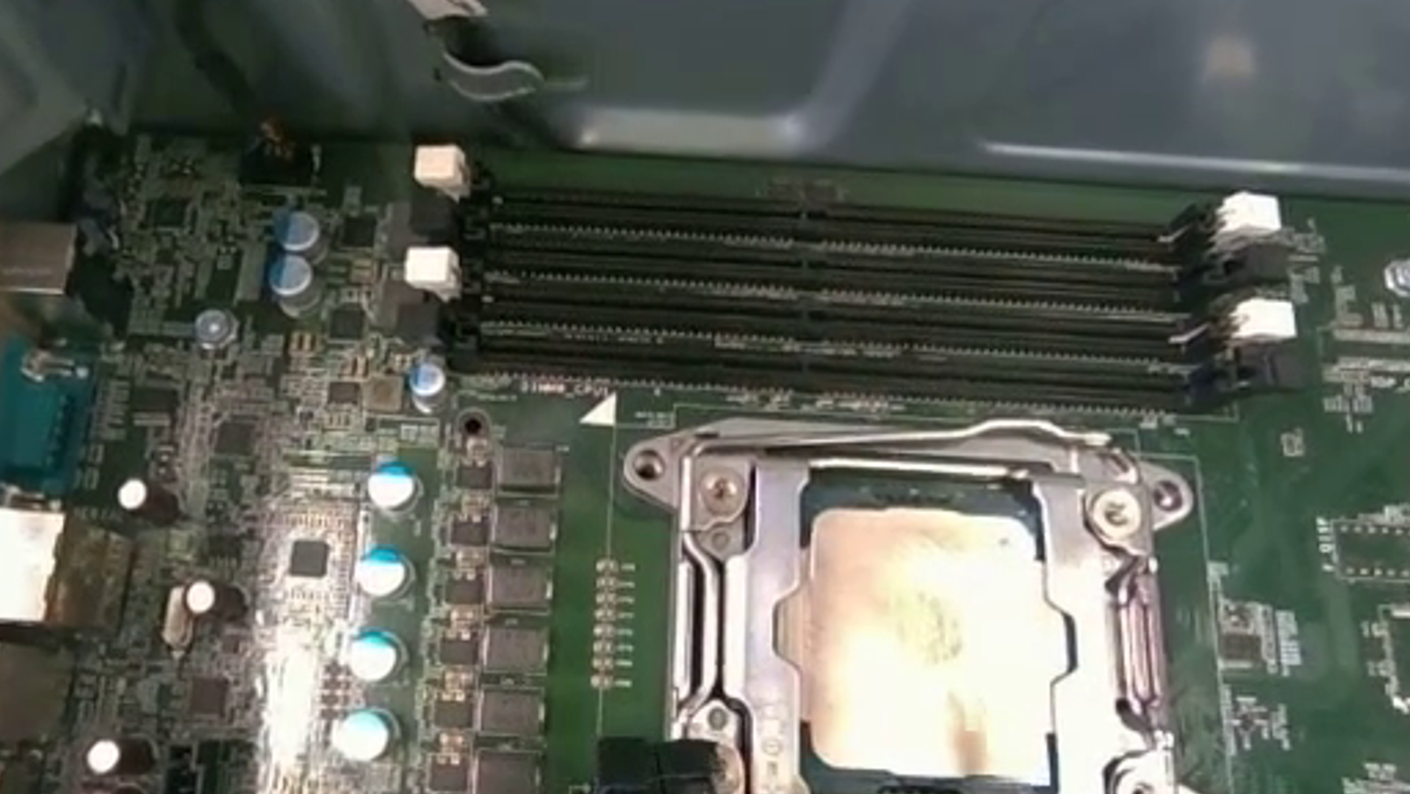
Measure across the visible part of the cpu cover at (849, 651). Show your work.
Physical size ≈ 8.2 cm
Edges: (675, 650), (1162, 654)
Size in pixels = sqrt((1162 - 675)^2 + (654 - 650)^2) = 487 px
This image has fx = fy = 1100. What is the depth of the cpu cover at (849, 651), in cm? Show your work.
Depth = focal length * physical size / size in pixels = 1100 * 8.2 / 487 = 18.5 cm
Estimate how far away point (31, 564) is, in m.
0.16
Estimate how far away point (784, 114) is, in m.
0.21
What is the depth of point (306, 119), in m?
0.21
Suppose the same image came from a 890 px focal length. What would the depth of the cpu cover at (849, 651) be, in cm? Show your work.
Depth = focal length * physical size / size in pixels = 890 * 8.2 / 487 = 15.0 cm
